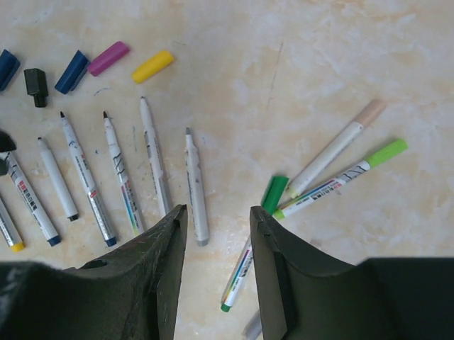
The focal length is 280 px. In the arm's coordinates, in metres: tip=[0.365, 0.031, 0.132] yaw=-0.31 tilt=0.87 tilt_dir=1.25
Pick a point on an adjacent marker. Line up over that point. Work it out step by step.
Adjacent marker: at (87, 180)
Going straight down, the gripper lands at: (219, 192)
Gap right in the image ≈ -0.124 m
Gap up in the image ≈ 0.011 m
Image right, in the arm's axes = (cos(yaw), sin(yaw)) = (cos(-0.31), sin(-0.31)) = (0.952, -0.305)
Image up, in the arm's axes = (-sin(yaw), cos(yaw)) = (0.305, 0.952)
Move = gap right × image right + gap up × image up = -0.124 × (0.952, -0.305) + 0.011 × (0.305, 0.952) = (-0.115, 0.048) m
Goal = tip + move = (0.365, 0.031) + (-0.115, 0.048) = (0.250, 0.079) m
Length of the move = √((-0.115)² + 0.048²) = 0.125 m
Lined up before the move (within 0.02 m)? 0.125 ≥ 0.02, so no
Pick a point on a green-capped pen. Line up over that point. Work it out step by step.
Green-capped pen: at (399, 145)
Going straight down, the gripper lands at: (219, 192)
Gap right in the image ≈ 0.168 m
Gap up in the image ≈ 0.046 m
Image right, in the arm's axes = (cos(yaw), sin(yaw)) = (cos(-0.31), sin(-0.31)) = (0.952, -0.305)
Image up, in the arm's axes = (-sin(yaw), cos(yaw)) = (0.305, 0.952)
Move = gap right × image right + gap up × image up = 0.168 × (0.952, -0.305) + 0.046 × (0.305, 0.952) = (0.174, -0.007) m
Goal = tip + move = (0.365, 0.031) + (0.174, -0.007) = (0.539, 0.024) m
Length of the move = √(0.174² + (-0.007)²) = 0.174 m
Lined up before the move (within 0.02 m)? 0.174 ≥ 0.02, so no
